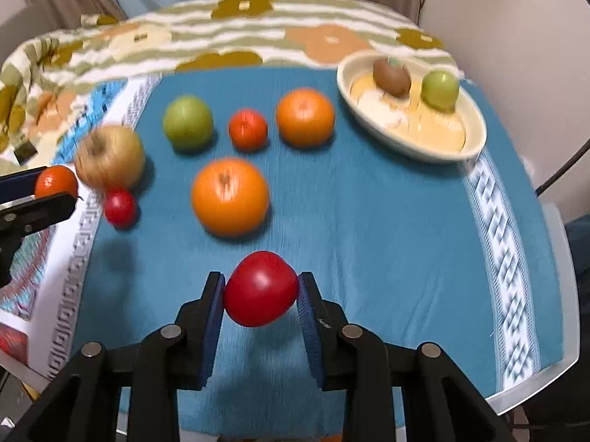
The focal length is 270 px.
Select the object that is smaller in real life: the red tomato seen at (261, 288) or the green fruit seen at (189, 127). the red tomato
Which way along the image's horizontal axis does the green fruit seen at (189, 127) need to go to meet the kiwi? Reply with left or right. right
Relative to where the red tomato seen at (261, 288) is in the frame, is the cream plate seen at (358, 64) up or down? up
